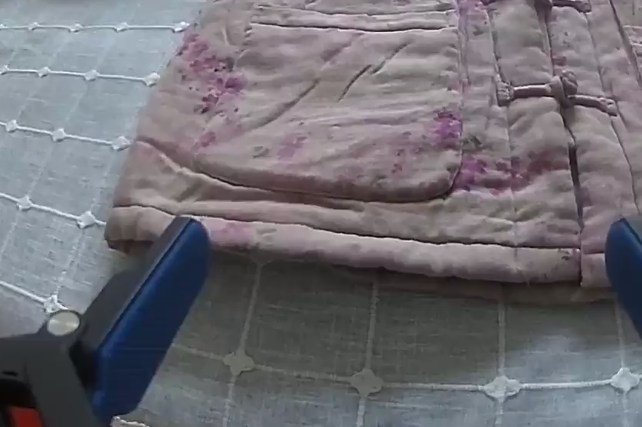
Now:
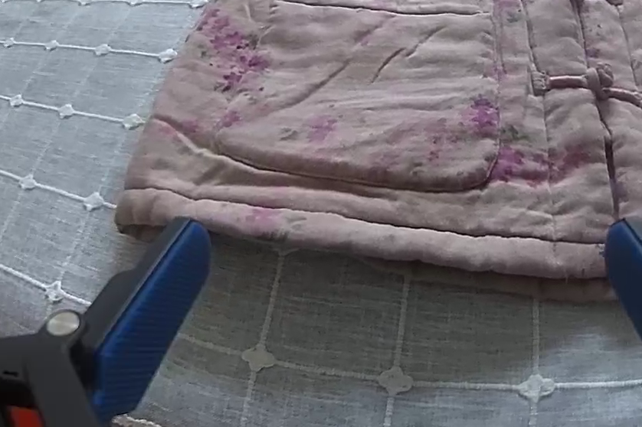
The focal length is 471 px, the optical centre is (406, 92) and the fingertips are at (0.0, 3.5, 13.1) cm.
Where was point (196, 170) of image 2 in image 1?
[178, 187]
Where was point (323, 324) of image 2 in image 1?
[298, 330]
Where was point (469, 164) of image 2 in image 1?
[431, 174]
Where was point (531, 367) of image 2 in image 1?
[496, 369]
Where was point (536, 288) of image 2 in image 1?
[500, 293]
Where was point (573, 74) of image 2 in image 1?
[537, 83]
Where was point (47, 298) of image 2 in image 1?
[45, 311]
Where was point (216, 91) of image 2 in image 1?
[195, 113]
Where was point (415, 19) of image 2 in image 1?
[383, 36]
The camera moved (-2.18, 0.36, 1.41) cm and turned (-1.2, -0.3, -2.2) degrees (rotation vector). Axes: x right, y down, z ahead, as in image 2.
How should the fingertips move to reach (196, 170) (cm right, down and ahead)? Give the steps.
Match in image 1: (178, 187)
Lens distortion: too large to triangulate
Depth ≈ 26.2 cm
Right of the camera ≈ -12.7 cm
Down from the camera ≈ 4.7 cm
Offset = (right, down, depth) − fingertips = (-12.7, 4.7, 26.2) − (0.0, 3.5, 13.1) = (-12.7, 1.2, 13.1) cm
Between the fingers? no
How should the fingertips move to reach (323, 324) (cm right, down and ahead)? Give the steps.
Match in image 1: (298, 330)
Lens distortion: too large to triangulate
Depth ≈ 22.6 cm
Right of the camera ≈ -4.4 cm
Down from the camera ≈ 12.4 cm
Offset = (right, down, depth) − fingertips = (-4.4, 12.4, 22.6) − (0.0, 3.5, 13.1) = (-4.4, 8.9, 9.5) cm
Between the fingers? no
